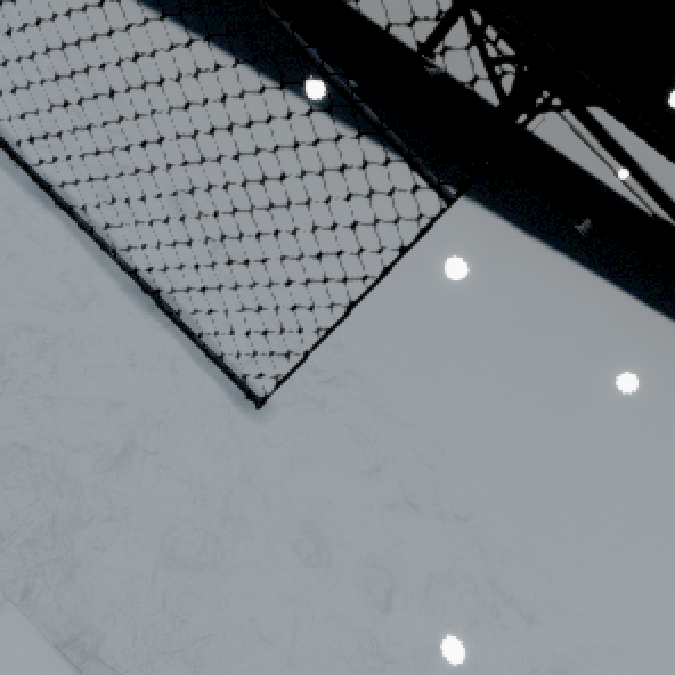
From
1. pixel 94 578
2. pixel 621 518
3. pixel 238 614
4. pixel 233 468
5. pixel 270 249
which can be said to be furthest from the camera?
pixel 621 518

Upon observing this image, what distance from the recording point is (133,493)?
2824mm

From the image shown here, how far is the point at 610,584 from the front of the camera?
454cm

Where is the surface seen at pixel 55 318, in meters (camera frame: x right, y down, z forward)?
(-1.20, -0.07, 3.13)

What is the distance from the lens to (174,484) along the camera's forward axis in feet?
9.69

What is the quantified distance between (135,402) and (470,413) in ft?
8.06

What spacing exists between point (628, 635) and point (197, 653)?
2979mm

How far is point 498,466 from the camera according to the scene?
4629mm

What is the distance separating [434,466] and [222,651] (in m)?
1.83

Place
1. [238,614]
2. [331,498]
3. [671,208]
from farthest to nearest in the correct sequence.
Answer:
1. [671,208]
2. [331,498]
3. [238,614]

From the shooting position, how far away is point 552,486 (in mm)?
4850

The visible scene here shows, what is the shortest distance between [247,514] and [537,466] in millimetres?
2535

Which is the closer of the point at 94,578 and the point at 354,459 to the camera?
the point at 94,578

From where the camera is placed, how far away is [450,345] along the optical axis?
17.0ft

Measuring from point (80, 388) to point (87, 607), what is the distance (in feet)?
2.98

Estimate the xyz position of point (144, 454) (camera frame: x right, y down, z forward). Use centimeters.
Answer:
(-79, 49, 296)

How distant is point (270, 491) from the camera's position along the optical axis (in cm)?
322

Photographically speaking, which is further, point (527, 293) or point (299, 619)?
point (527, 293)

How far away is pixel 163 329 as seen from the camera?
3.46 metres

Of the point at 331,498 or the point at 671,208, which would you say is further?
the point at 671,208

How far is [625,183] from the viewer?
36.7 feet

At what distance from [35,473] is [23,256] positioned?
3.52 feet

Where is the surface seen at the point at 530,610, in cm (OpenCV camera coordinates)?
(103, 146, 378)
